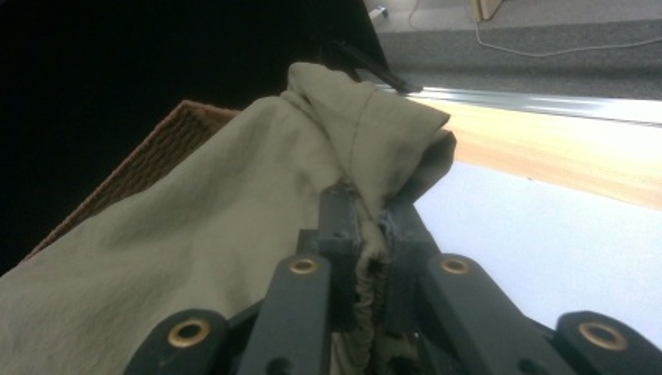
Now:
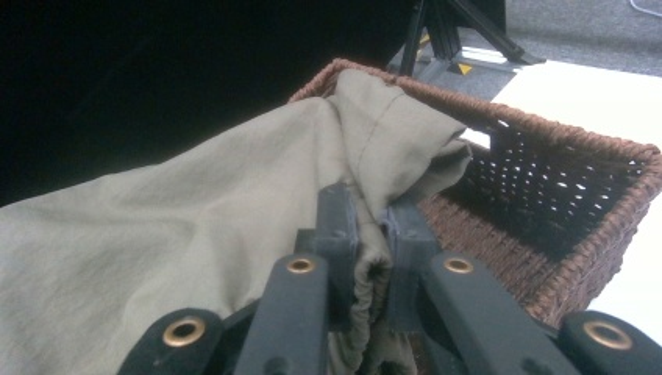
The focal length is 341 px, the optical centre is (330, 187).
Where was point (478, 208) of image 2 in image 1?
hidden
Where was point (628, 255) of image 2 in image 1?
hidden
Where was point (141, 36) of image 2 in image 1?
[74, 101]
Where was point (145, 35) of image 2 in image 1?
[78, 99]
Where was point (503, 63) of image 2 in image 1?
[393, 93]
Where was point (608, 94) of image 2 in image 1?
hidden
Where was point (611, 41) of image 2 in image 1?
[466, 68]
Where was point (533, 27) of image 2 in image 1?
[414, 63]
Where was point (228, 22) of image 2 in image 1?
[150, 83]
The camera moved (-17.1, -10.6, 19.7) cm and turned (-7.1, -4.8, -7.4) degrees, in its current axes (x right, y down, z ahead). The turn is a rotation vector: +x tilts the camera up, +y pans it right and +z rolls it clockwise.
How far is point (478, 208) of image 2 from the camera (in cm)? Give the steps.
In image 1: hidden, so can't triangulate
Estimated depth ≈ 29.7 cm
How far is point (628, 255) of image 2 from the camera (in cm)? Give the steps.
In image 1: hidden, so can't triangulate
Estimated depth ≈ 23.7 cm
